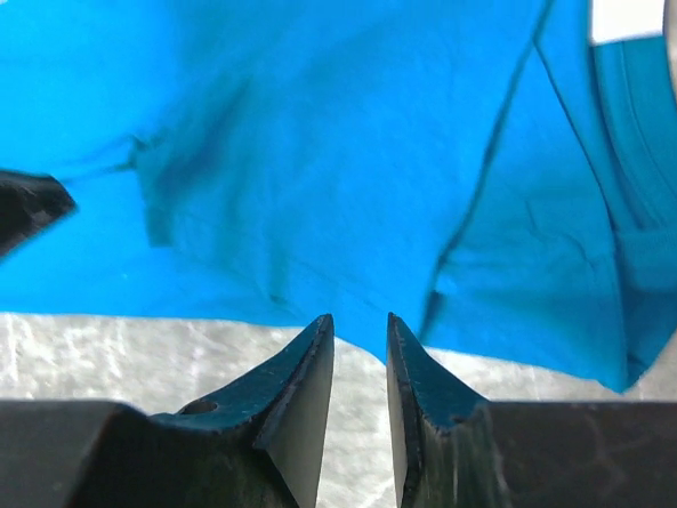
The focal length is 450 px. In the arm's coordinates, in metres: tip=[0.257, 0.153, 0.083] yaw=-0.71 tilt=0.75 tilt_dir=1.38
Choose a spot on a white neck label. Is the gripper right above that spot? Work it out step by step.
White neck label: at (618, 19)
Where the gripper would land: (426, 279)
Error right in the image ≈ 0.069 m
Error up in the image ≈ 0.102 m
Image right, in the arm's axes = (cos(yaw), sin(yaw)) = (cos(-0.71), sin(-0.71)) = (0.758, -0.652)
Image up, in the arm's axes = (-sin(yaw), cos(yaw)) = (0.652, 0.758)
Move = error right · image right + error up · image up = 0.069 · (0.758, -0.652) + 0.102 · (0.652, 0.758) = (0.119, 0.032) m
Goal = tip + move = (0.257, 0.153) + (0.119, 0.032) = (0.376, 0.185) m
Distance to move = √(0.119² + 0.032²) = 0.123 m
Lined up (within 0.02 m)? 0.123 ≥ 0.02, so no
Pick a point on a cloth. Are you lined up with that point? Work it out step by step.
Cloth: at (483, 176)
Where the gripper would land: (426, 279)
Error right in the image ≈ 0.024 m
Error up in the image ≈ 0.047 m
Image right, in the arm's axes = (cos(yaw), sin(yaw)) = (cos(-0.71), sin(-0.71)) = (0.758, -0.652)
Image up, in the arm's axes = (-sin(yaw), cos(yaw)) = (0.652, 0.758)
Move = error right · image right + error up · image up = 0.024 · (0.758, -0.652) + 0.047 · (0.652, 0.758) = (0.049, 0.020) m
Goal = tip + move = (0.257, 0.153) + (0.049, 0.020) = (0.306, 0.173) m
Distance to move = √(0.049² + 0.020²) = 0.053 m
Lined up (within 0.02 m)? 0.053 ≥ 0.02, so no
